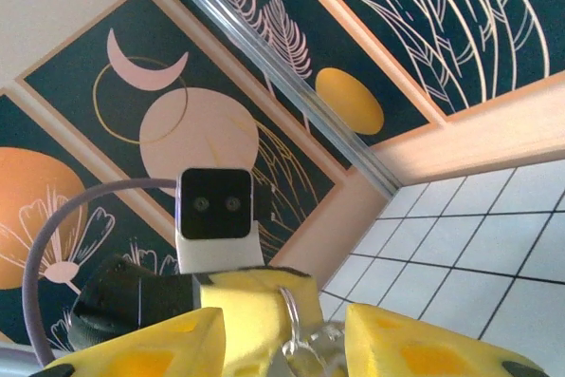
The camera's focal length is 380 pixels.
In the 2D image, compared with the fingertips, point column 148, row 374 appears lower.
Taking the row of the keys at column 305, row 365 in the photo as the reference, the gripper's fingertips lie above it.
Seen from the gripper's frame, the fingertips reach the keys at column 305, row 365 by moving 0.9cm right, 5.1cm down and 2.8cm forward.
